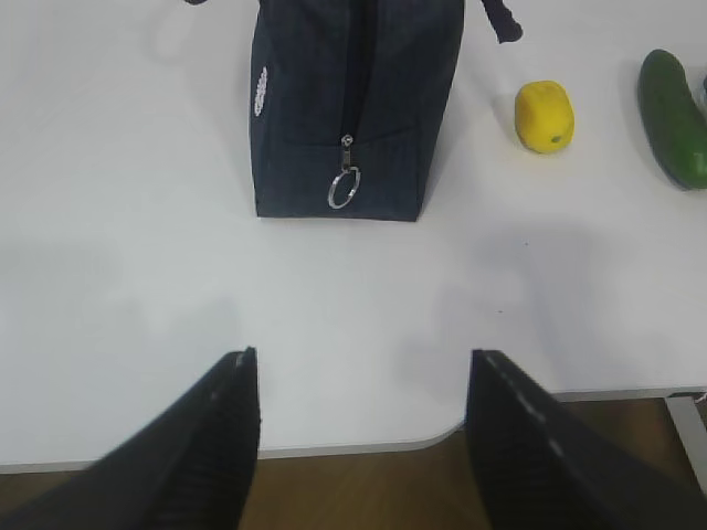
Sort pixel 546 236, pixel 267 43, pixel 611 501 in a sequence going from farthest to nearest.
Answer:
pixel 546 236, pixel 267 43, pixel 611 501

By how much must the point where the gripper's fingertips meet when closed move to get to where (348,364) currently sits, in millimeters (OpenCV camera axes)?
(-6, 47, 243)

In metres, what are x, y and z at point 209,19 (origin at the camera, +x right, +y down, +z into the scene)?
(-0.150, -0.236, 0.568)

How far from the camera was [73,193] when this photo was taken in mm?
431

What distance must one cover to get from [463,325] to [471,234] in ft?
0.264

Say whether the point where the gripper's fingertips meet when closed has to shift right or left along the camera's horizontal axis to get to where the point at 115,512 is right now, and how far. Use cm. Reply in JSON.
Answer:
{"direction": "left", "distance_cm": 3.0}

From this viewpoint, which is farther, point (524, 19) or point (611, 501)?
point (524, 19)

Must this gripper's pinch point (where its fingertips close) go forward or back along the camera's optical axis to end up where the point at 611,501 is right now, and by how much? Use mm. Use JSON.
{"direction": "back", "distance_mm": 55}

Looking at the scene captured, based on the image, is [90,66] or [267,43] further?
[90,66]

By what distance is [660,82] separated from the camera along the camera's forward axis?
50.7 cm

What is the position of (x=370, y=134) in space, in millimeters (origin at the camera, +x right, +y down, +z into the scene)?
(11, -72, 346)

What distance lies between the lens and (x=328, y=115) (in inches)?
12.95

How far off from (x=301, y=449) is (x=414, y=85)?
23.3 cm

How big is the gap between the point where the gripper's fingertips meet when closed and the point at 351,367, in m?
0.247

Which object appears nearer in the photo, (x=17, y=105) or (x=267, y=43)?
(x=267, y=43)

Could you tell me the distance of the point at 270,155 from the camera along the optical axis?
36.2 cm

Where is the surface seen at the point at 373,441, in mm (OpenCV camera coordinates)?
(13, 120, 338)

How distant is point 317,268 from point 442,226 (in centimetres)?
10.7

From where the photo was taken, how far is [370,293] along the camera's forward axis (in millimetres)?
395

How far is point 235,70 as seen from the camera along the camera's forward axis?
20.71 inches

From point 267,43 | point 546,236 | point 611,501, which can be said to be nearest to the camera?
point 611,501

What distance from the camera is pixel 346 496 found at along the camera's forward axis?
970 millimetres

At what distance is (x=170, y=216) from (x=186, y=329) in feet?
0.326

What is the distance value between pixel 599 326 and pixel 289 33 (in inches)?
11.33

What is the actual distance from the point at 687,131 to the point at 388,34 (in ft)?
1.016

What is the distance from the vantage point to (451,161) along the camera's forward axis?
47.3cm

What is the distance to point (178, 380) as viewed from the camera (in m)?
0.351
